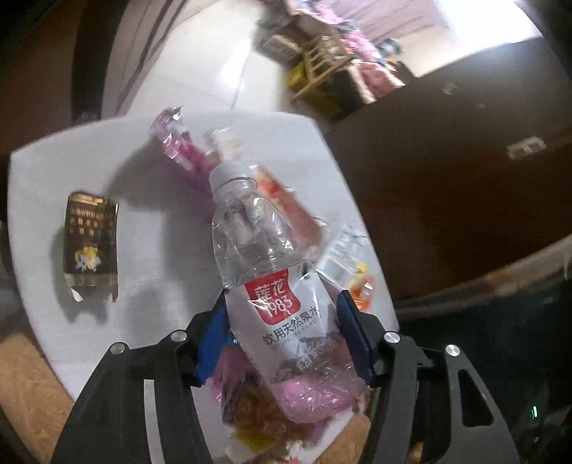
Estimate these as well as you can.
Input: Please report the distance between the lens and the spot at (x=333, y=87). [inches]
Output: I'd say 43 in.
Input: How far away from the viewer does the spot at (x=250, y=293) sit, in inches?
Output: It's 4 in away.
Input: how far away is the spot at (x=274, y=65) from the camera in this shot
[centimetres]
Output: The spot at (x=274, y=65) sits about 128 cm away.
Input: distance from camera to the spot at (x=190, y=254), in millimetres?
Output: It's roughly 203 mm from the lens.
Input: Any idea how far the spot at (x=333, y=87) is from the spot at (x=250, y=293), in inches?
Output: 56 in
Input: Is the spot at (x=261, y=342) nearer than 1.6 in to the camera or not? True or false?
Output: False
